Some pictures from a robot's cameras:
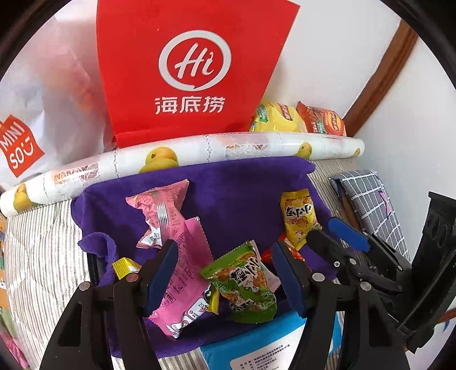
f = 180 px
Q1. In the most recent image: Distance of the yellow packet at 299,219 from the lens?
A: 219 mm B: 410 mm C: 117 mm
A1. A

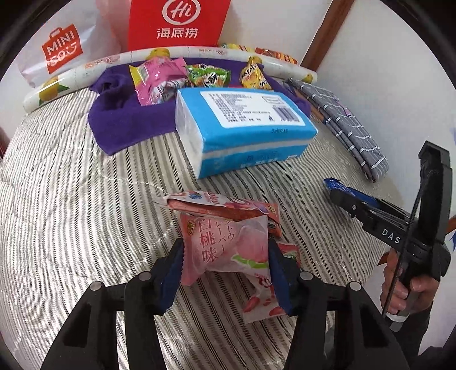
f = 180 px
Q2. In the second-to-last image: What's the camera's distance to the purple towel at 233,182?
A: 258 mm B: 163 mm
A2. A

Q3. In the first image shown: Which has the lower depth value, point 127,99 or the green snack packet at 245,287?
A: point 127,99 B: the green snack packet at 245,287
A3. B

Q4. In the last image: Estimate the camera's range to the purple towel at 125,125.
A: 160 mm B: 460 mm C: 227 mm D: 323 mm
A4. A

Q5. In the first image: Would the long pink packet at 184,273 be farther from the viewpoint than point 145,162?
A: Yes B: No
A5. B

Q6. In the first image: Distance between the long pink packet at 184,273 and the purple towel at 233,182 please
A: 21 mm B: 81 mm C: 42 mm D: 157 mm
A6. D

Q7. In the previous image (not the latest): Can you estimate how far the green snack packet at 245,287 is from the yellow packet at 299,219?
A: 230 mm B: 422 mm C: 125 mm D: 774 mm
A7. C

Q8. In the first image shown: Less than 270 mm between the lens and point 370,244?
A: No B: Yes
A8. B

